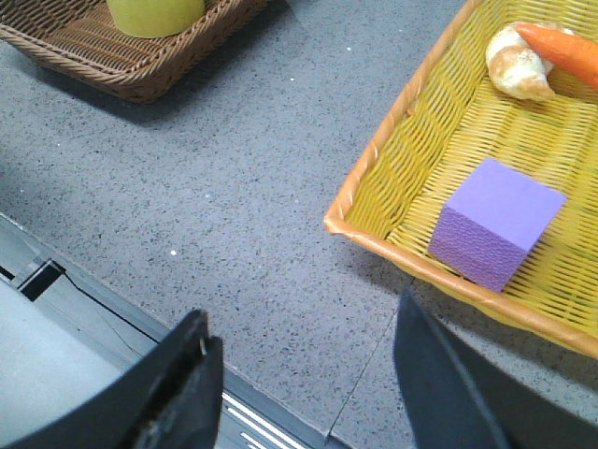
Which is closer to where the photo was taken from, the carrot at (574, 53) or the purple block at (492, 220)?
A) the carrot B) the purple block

B

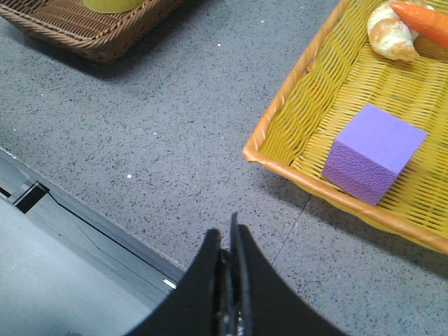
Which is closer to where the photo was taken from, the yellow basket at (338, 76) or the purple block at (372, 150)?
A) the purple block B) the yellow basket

A

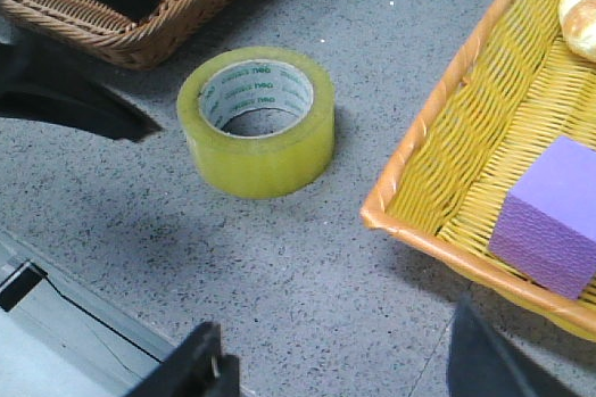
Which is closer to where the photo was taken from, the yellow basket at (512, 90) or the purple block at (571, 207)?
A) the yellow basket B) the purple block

B

